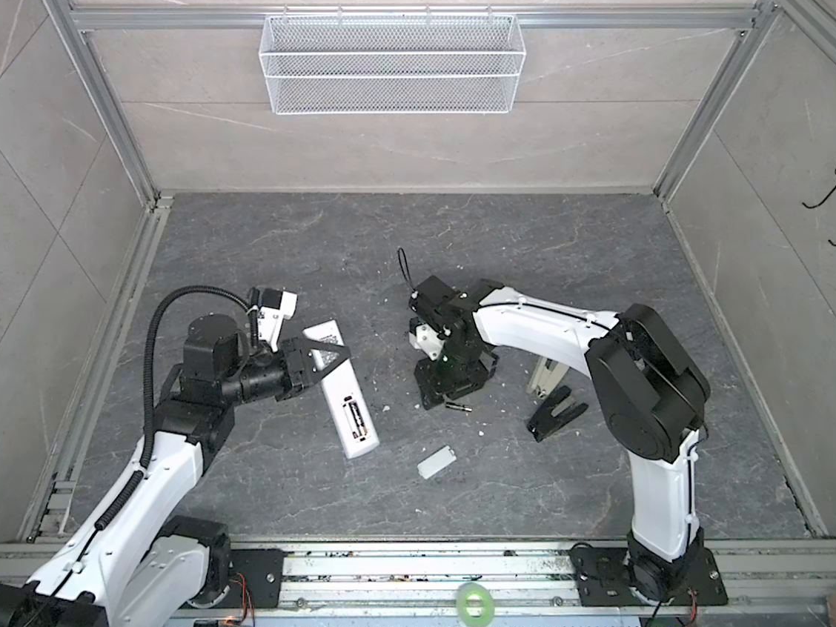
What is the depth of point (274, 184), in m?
1.253
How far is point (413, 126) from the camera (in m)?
1.136
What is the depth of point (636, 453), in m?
0.546
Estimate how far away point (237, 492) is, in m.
0.826
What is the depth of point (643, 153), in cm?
118.8
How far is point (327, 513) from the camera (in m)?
0.809
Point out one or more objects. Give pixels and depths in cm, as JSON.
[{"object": "white battery cover", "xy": [433, 463], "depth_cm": 84.9}, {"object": "green tape roll", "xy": [474, 588], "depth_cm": 74.5}, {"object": "white wire mesh basket", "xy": [301, 73], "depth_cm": 95.2}]
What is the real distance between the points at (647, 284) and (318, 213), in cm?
69.5
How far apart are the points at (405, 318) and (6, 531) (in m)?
0.699
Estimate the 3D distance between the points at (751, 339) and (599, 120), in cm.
50.7
